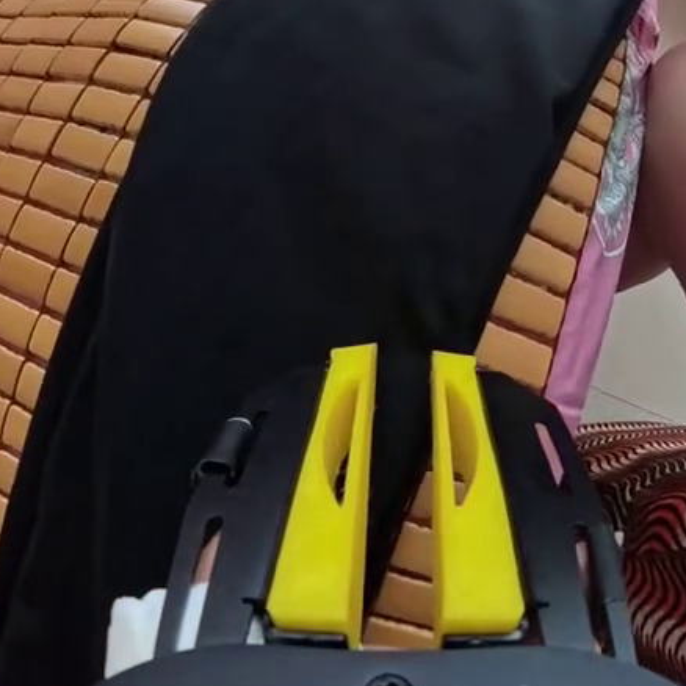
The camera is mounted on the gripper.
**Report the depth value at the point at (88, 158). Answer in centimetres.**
21.5 centimetres

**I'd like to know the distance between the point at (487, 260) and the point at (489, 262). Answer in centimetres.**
0.1 centimetres

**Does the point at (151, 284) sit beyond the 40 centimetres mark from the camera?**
No

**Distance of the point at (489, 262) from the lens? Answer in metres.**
0.195 metres

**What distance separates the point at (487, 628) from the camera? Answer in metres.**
0.058 metres

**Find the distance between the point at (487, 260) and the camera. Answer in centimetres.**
19.5 centimetres

